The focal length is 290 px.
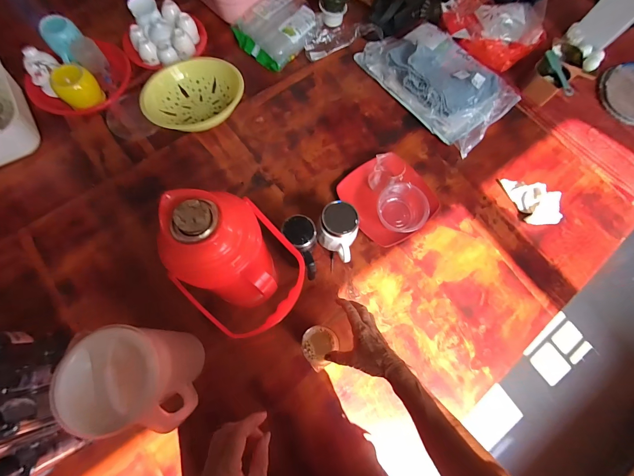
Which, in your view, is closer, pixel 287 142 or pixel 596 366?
pixel 287 142

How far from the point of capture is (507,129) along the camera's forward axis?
80.9 cm

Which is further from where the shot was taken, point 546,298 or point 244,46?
point 244,46

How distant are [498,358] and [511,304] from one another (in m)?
0.12

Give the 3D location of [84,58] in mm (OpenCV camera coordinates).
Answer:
(-589, -455, 732)

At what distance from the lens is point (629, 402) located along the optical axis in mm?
1002

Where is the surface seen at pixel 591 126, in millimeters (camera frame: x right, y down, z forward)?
(774, -314, 812)

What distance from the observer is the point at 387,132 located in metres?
0.78

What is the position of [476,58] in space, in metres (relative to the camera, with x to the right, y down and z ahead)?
(0.467, -0.523, 0.841)

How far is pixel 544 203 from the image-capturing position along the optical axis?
2.230ft

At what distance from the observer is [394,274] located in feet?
2.16

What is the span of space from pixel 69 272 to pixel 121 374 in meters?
0.40

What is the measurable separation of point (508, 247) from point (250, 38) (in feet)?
2.98

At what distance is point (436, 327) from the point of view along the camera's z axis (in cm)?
62.7

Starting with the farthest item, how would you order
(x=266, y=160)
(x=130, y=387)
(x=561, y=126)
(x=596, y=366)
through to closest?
(x=596, y=366) > (x=561, y=126) > (x=266, y=160) > (x=130, y=387)

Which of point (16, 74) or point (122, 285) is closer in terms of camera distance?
point (122, 285)

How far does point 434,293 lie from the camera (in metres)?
0.65

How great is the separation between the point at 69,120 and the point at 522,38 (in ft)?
4.27

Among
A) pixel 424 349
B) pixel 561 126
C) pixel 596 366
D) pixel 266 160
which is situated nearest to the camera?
pixel 424 349

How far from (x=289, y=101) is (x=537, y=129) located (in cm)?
68.4

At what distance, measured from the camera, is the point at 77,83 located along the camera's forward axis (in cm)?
72.4

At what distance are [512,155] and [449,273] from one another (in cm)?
39.6

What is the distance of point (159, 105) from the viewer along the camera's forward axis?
0.75 m
